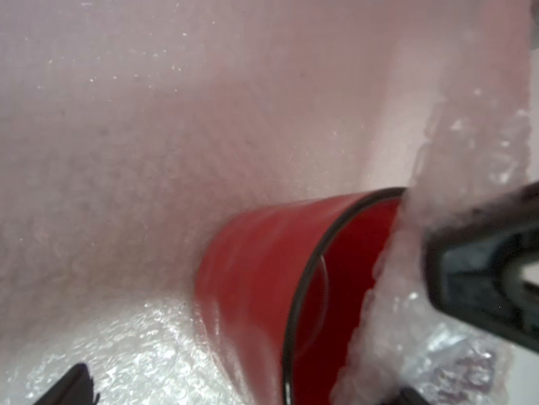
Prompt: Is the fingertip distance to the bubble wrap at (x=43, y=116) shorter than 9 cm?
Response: No

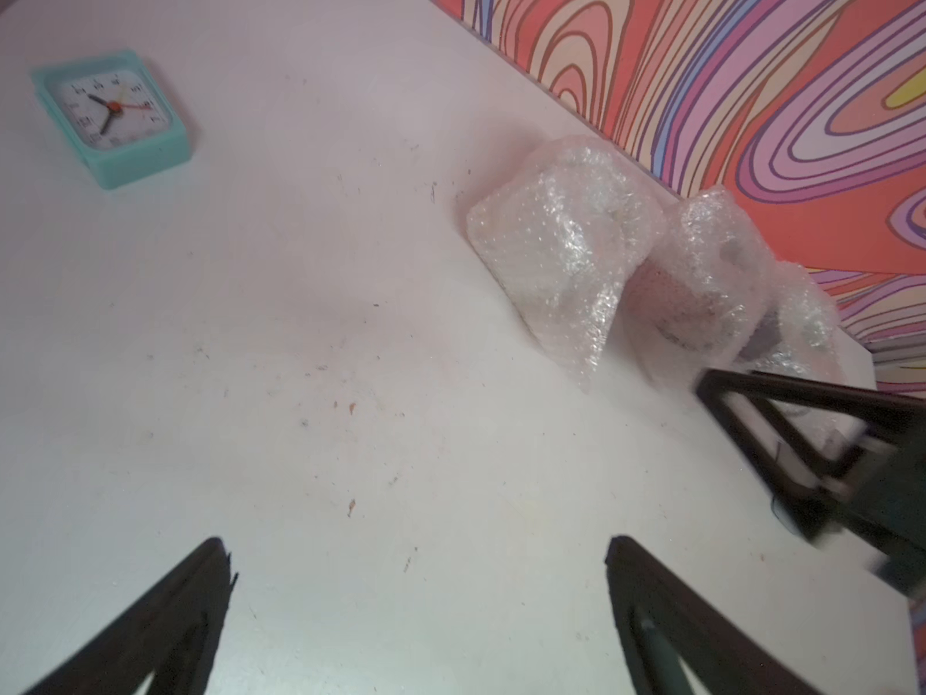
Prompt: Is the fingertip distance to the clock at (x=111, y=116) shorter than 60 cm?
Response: Yes

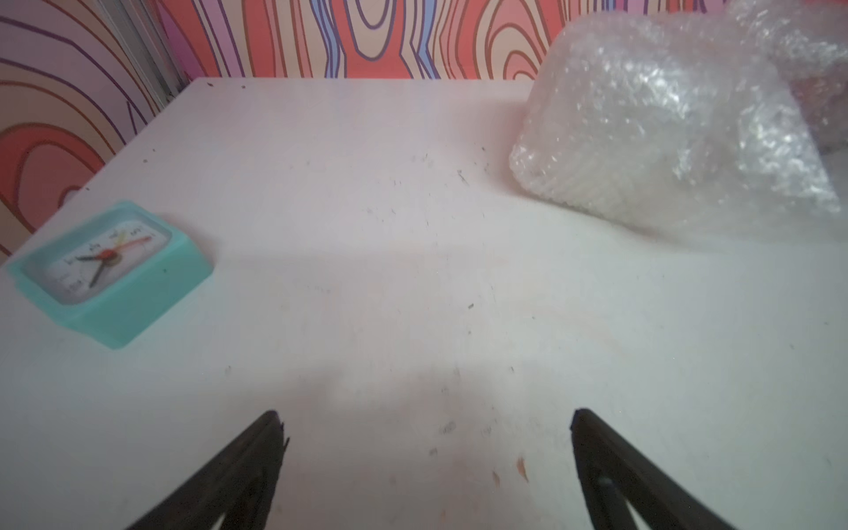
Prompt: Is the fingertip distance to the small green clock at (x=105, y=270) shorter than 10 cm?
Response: No

